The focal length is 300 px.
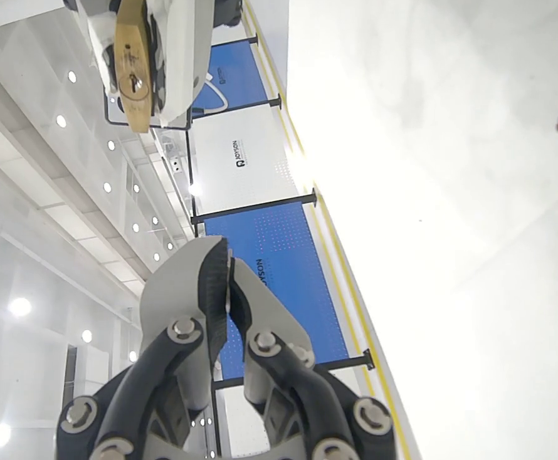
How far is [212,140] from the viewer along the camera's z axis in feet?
10.74

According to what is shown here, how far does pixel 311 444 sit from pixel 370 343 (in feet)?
7.24

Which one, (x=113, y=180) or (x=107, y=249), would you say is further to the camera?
(x=113, y=180)

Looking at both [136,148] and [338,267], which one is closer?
[338,267]

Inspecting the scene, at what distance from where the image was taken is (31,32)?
164.96 inches

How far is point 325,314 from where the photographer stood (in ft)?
7.52

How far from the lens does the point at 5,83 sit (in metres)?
3.58

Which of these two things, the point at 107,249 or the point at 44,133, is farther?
the point at 107,249

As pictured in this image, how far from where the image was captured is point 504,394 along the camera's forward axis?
0.740 ft

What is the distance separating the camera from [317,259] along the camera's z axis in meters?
2.56

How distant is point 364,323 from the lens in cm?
213.0

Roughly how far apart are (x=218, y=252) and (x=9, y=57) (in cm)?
574.0

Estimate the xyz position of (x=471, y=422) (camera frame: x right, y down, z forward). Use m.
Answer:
(0.171, 0.168, 0.263)

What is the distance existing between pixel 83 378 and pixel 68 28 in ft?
18.83

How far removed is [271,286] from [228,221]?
738 mm

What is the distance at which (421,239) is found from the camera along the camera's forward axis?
0.31 m

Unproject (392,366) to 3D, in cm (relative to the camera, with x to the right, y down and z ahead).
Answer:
(15.5, 18.4, 40.9)
